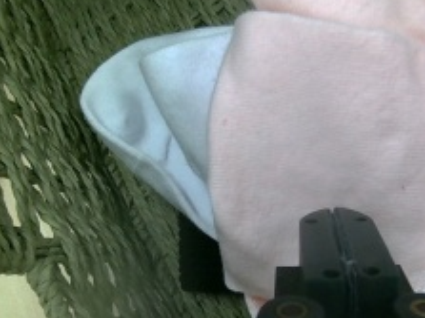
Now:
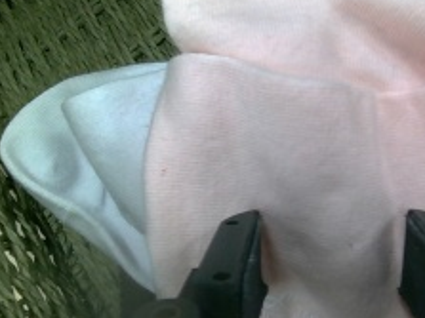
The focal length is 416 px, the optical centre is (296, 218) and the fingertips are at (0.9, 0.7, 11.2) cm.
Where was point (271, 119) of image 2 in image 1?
[336, 66]
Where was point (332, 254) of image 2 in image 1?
[385, 196]
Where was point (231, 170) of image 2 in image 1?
[285, 122]
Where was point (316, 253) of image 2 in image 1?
[370, 196]
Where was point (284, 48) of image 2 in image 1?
[354, 5]
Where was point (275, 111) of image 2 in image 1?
[341, 59]
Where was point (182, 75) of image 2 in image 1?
[244, 32]
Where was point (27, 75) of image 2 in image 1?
[95, 41]
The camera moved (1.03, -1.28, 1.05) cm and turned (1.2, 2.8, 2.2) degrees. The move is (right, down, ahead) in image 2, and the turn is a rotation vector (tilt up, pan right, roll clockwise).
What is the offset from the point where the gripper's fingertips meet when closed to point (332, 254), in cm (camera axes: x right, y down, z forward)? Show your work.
Same point in image 1: (385, 196)
Lens distortion: small
Without the rotation = (385, 196) rotated by (-1.2, -2.8, -2.2) degrees = (363, 202)
Shift in y = 202 - 254 = -52 px
Pixels from centre = 202 - 218 = -16 px
Depth = (focal length * move down - pixels from centre * move ahead) / shift = (416 * (-1.28) - (-16) * 1.05) / (-52) = (-532.48 - (-16.8)) / (-52) = -515.68 / (-52) = 9.9 cm
Right of the camera = (x - centre x) * depth / focal length = (332 - 296) * 9.9 / 416 = 0.9 cm
Down from the camera = (y - centre y) * depth / focal length = (254 - 218) * 9.9 / 416 = 0.9 cm
Offset = (right, down, depth) - fingertips = (0.9, 0.9, 9.9) - (0.9, 0.7, 11.2) = (0.0, 0.2, -1.3) cm
Would the fingertips close on that exact spot? yes
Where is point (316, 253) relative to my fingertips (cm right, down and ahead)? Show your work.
Same point in image 1: (370, 196)
Lens distortion: small
Without the rotation = (370, 196) rotated by (-1.2, -2.8, -2.2) degrees = (348, 202)
Shift in y = 202 - 253 = -51 px
Pixels from centre = 202 - 218 = -16 px
Depth = (focal length * move down - pixels from centre * move ahead) / shift = (416 * (-1.28) - (-16) * 1.05) / (-51) = (-532.48 - (-16.8)) / (-51) = -515.68 / (-51) = 10.1 cm
Right of the camera = (x - centre x) * depth / focal length = (316 - 296) * 10.1 / 416 = 0.5 cm
Down from the camera = (y - centre y) * depth / focal length = (253 - 218) * 10.1 / 416 = 0.8 cm
Offset = (right, down, depth) - fingertips = (0.5, 0.8, 10.1) - (0.9, 0.7, 11.2) = (-0.4, 0.1, -1.1) cm
Would the fingertips close on that exact spot? yes
